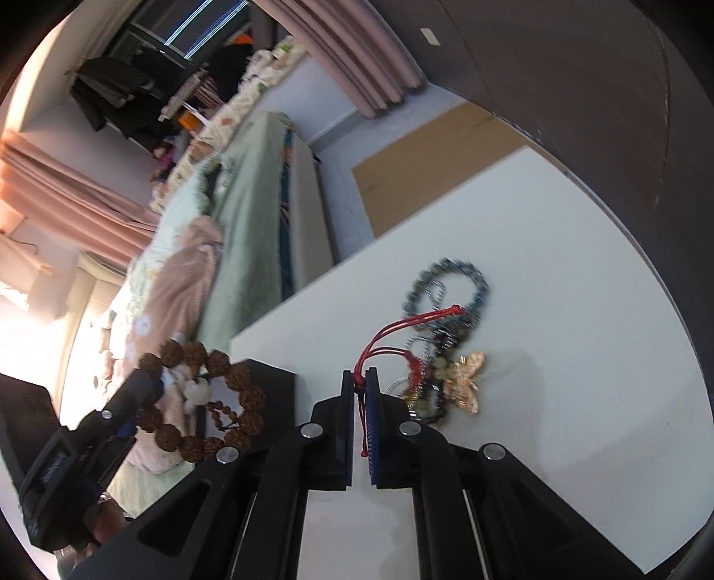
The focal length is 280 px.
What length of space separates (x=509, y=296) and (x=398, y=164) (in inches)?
41.25

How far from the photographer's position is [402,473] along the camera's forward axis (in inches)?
2.58

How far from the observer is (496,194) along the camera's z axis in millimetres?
206

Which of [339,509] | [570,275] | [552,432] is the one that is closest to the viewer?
[552,432]

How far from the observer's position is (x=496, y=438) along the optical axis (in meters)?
0.144

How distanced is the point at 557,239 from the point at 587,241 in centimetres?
2.6

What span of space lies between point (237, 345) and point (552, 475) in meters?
0.380

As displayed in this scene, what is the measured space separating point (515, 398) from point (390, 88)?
5.181 ft

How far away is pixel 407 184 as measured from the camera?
0.960 meters

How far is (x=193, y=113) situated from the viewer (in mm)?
1179

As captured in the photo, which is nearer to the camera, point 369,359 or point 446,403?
point 446,403

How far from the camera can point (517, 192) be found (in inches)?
7.58

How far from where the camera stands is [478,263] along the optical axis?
19.7cm

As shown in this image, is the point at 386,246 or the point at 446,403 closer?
the point at 446,403

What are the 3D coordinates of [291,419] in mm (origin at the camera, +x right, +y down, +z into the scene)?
(-63, 108, 241)

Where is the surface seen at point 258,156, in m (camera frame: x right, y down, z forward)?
(-0.335, -0.510, 0.794)

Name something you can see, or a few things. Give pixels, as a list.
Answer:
- red cord (377,336)

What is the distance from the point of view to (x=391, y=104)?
4.322ft
